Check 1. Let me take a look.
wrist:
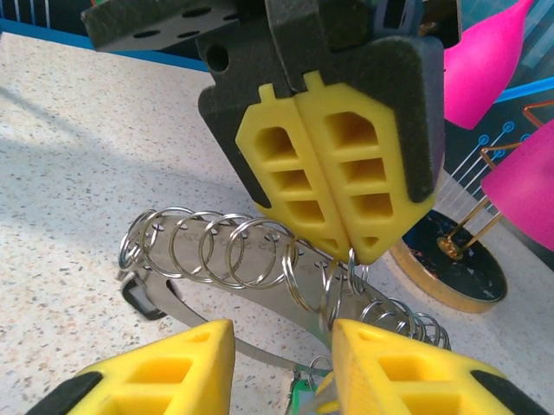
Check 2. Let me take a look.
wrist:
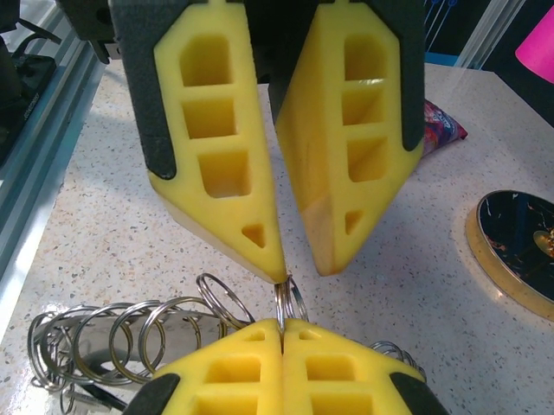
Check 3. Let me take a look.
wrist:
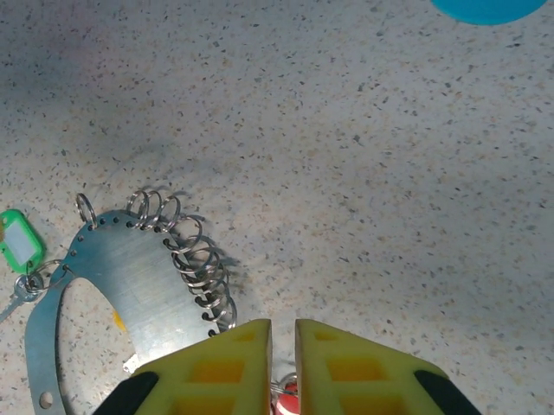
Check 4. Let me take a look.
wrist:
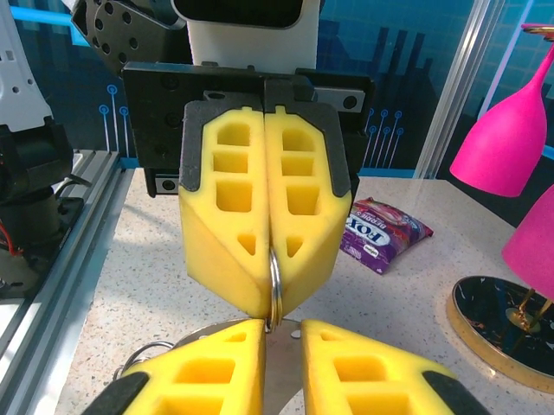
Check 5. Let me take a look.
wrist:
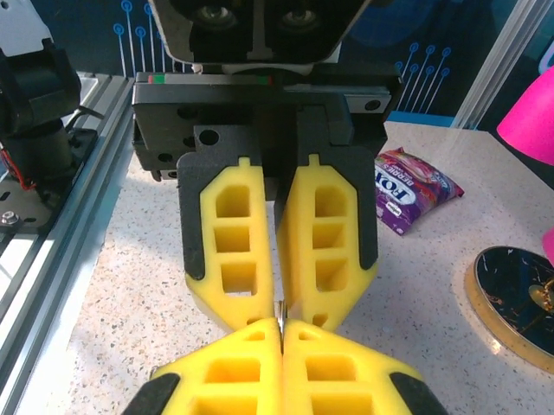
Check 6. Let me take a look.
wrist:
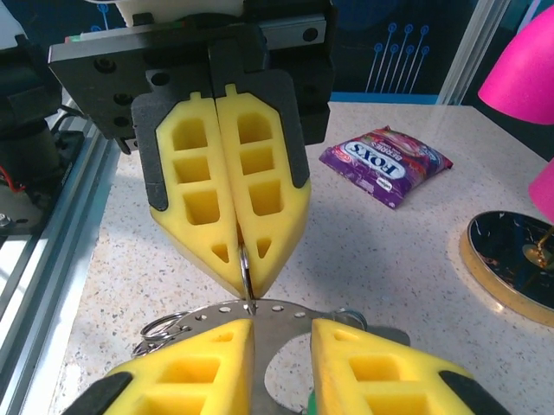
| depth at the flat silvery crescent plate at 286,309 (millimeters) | 110 |
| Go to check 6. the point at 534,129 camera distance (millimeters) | 614 |
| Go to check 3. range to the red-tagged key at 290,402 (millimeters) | 171 |
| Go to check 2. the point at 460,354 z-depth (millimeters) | 266 |
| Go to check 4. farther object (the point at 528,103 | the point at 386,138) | point at 386,138 |
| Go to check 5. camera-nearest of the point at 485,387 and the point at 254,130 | point at 254,130 |
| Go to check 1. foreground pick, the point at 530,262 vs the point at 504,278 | point at 504,278 |
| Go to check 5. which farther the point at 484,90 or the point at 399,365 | point at 484,90 |
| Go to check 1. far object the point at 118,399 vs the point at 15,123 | point at 15,123 |
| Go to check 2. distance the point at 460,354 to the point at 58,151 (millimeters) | 416 |
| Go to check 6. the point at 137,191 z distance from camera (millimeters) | 413 |
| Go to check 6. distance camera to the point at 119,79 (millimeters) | 118 |
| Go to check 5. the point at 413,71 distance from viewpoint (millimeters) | 709 |
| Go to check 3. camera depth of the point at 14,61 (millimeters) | 245 |
